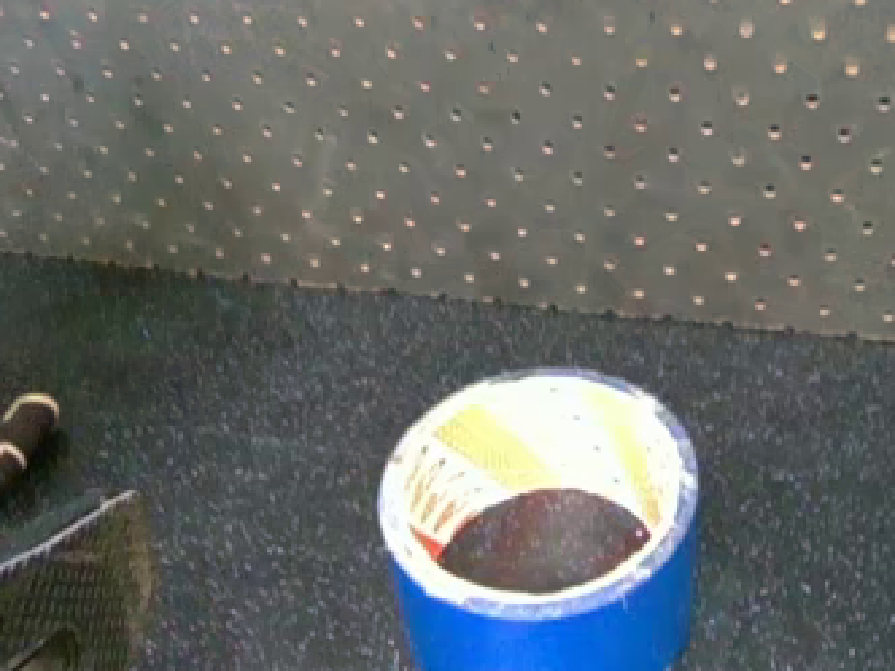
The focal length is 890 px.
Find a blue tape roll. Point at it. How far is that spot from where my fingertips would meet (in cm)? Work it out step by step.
Where the fingertips would meet: at (558, 500), depth ≈ 9.9 cm
Blue tape roll: at (589, 648), depth ≈ 21.8 cm
Forward = object depth - fingertip depth = 21.8 - 9.9 = 11.9 cm
Right of the fingertips ≈ 0.8 cm
Down from the fingertips ≈ 7.3 cm
Distance = sqrt(forward^2 + right^2 + down^2) = sqrt(11.9^2 + 0.8^2 + 7.3^2) = 14.0 cm
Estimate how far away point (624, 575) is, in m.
0.219
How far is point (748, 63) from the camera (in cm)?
33.0
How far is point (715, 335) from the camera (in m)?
0.377
